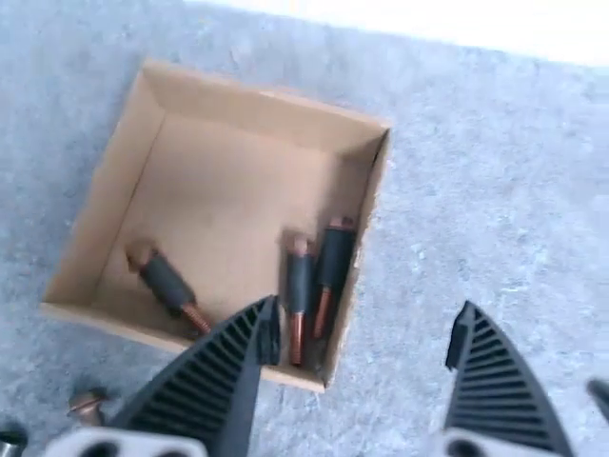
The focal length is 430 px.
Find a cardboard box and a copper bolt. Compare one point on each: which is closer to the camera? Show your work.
Cardboard box: at (216, 167), depth ≈ 29.2 cm
Copper bolt: at (86, 404), depth ≈ 24.5 cm
Compare the depths: 24.5 < 29.2
Closer: copper bolt
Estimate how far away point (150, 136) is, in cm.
28.4
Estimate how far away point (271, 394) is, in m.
0.258
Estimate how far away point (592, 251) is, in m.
0.284
